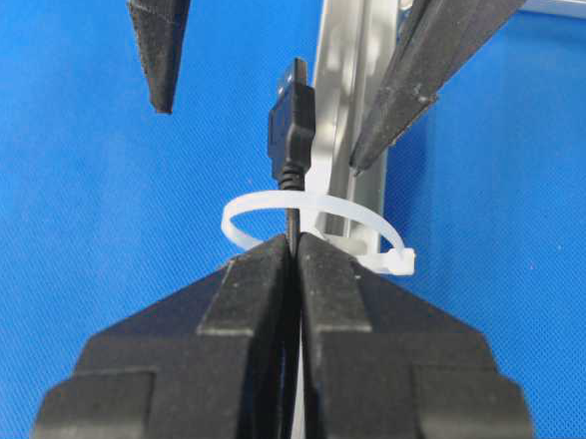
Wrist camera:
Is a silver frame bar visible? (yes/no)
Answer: Yes
